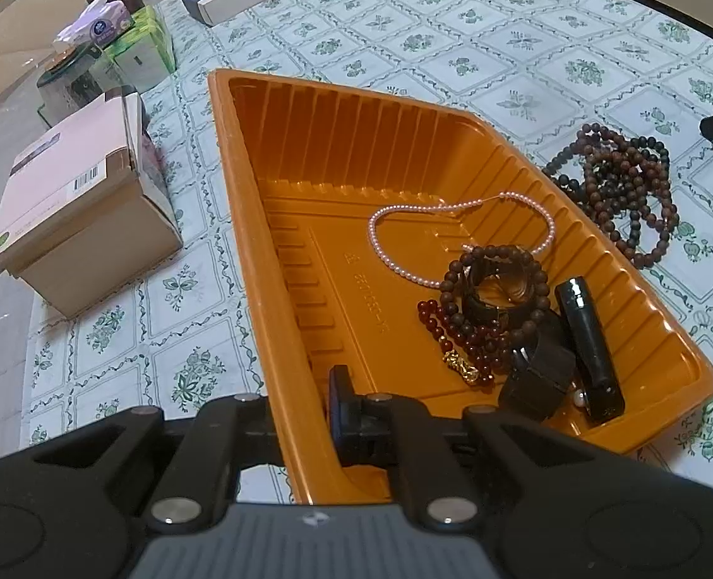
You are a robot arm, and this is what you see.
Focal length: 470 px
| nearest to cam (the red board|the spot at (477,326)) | no red board visible |
| closest between the spot at (369,458) and the spot at (72,555) | the spot at (72,555) |
| pink-topped carton position in the image | (74,214) |
| orange tray (x, y) | (251,214) |
| camera-to-spot at (205,253) distance | 0.401 m |
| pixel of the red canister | not found |
